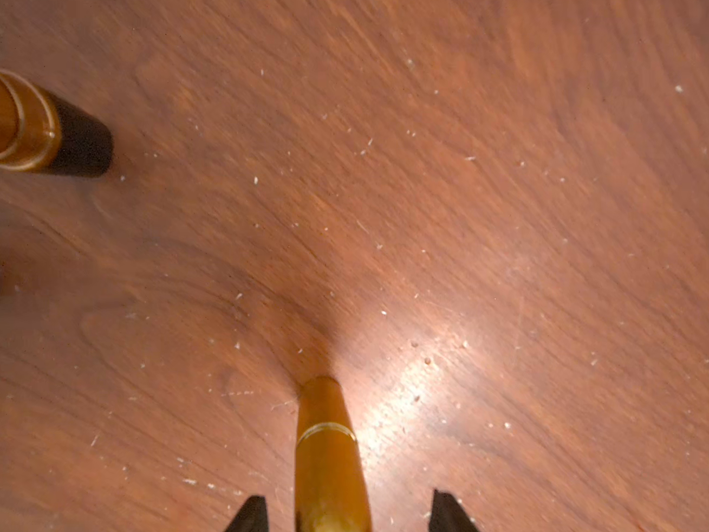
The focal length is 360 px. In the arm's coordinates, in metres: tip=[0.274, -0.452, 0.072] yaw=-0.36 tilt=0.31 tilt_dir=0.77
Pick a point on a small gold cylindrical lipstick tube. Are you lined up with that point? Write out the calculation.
Small gold cylindrical lipstick tube: pixel (334, 517)
Going straight down, the gripper lands at: (354, 506)
Gap right in the image: about -0.006 m
Gap up in the image: about 0.008 m (measured in the arm's xy plane; from this camera angle, the point appears below the landing spot)
Image right, in the arm's axes = (cos(yaw), sin(yaw)) = (cos(-0.36), sin(-0.36)) = (0.936, -0.352)
Image up, in the arm's axes = (-sin(yaw), cos(yaw)) = (0.352, 0.936)
Move = gap right * image right + gap up * image up = -0.006 * (0.936, -0.352) + 0.008 * (0.352, 0.936) = (-0.003, 0.010) m
Goal = tip + move = (0.274, -0.452) + (-0.003, 0.010) = (0.271, -0.442) m
Distance to move = sqrt((-0.003)^2 + 0.010^2) = 0.010 m
Lined up (within 0.02 m)? 0.010 < 0.02, so yes
